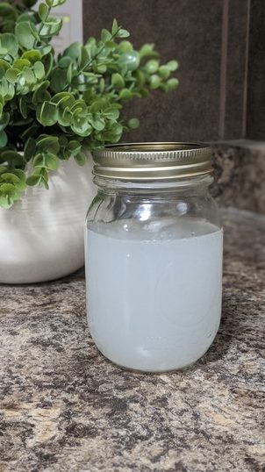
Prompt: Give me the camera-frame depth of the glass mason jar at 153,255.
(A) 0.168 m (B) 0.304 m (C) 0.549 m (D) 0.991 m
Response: (C) 0.549 m

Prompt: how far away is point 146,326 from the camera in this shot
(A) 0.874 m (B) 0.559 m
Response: (B) 0.559 m

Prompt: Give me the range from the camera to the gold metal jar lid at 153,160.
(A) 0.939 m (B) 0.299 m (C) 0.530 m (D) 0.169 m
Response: (C) 0.530 m

